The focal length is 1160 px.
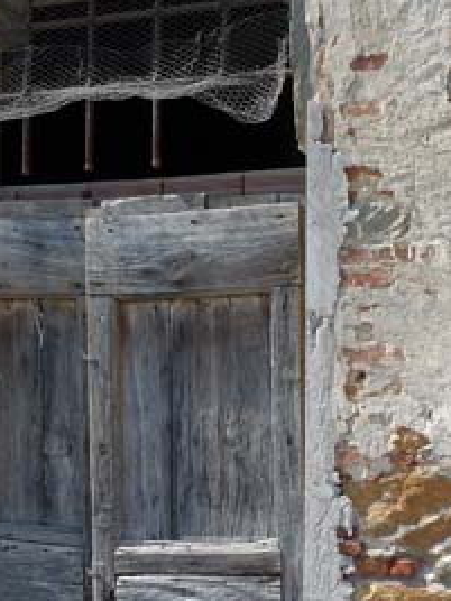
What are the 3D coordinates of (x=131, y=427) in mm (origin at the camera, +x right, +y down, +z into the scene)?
(-290, 391, 3566)

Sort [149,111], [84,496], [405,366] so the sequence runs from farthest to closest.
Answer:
[149,111] > [84,496] > [405,366]

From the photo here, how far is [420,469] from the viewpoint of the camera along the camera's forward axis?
3021 millimetres

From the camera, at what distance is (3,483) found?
3.78m

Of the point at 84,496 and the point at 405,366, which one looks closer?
the point at 405,366

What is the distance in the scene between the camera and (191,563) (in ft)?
11.2

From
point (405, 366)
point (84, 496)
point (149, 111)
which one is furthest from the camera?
point (149, 111)

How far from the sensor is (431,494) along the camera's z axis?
3.01 m

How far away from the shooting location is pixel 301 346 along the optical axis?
3.35 meters

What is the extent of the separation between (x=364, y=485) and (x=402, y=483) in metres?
0.11

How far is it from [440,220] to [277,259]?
53 centimetres

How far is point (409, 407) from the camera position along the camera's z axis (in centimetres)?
305

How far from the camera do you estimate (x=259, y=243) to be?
3405 mm

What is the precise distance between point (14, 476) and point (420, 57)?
1.83 meters

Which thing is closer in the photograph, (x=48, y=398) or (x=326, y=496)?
(x=326, y=496)

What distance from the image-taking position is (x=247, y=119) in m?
3.44

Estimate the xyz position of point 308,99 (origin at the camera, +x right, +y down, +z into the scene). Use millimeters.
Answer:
(230, -548, 3242)

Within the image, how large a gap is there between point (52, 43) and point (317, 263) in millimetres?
1354

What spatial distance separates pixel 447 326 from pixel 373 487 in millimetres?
477

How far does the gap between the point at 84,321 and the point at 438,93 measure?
1310 millimetres

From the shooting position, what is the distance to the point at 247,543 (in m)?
3.37

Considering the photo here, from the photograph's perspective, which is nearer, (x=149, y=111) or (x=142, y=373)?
(x=142, y=373)

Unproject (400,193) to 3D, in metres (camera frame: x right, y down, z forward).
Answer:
(0.47, -0.28, 3.11)
